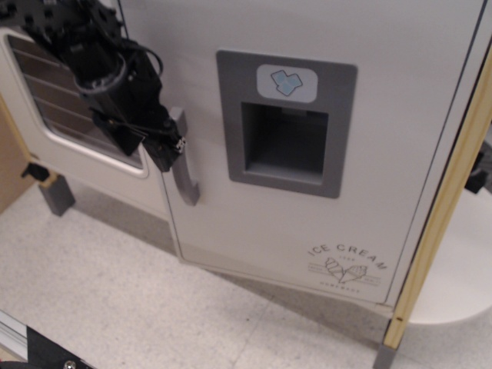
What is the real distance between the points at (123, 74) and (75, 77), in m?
0.038
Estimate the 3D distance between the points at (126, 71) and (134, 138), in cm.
10.8
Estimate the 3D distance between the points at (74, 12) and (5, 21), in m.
0.038
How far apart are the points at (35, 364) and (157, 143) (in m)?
0.185
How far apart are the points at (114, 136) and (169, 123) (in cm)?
7.7
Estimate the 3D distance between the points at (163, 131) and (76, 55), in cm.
8.3
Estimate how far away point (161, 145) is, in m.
0.384
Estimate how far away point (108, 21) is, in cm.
32.0
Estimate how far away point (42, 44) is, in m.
0.307
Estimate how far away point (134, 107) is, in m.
0.371
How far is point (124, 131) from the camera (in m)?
0.426
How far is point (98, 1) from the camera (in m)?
0.307
